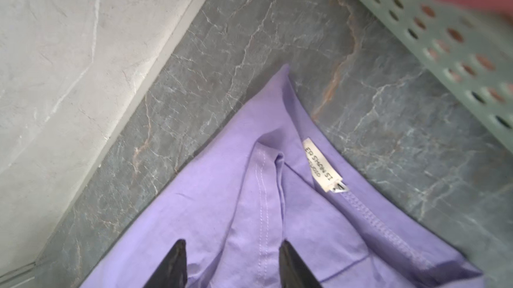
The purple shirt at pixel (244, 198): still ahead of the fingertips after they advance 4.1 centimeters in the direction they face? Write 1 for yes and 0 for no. 1
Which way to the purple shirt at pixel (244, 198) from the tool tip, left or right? right
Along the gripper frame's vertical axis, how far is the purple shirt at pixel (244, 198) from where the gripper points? down 4.7 centimeters
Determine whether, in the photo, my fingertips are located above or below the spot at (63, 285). above
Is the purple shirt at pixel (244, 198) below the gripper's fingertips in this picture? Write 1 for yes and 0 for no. 0
